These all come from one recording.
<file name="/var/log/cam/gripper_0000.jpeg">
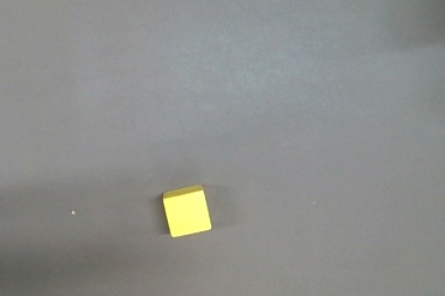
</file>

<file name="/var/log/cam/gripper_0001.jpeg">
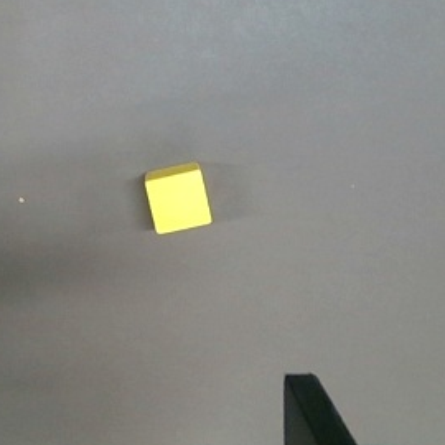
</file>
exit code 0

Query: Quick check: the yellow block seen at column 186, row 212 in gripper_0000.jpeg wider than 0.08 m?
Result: no
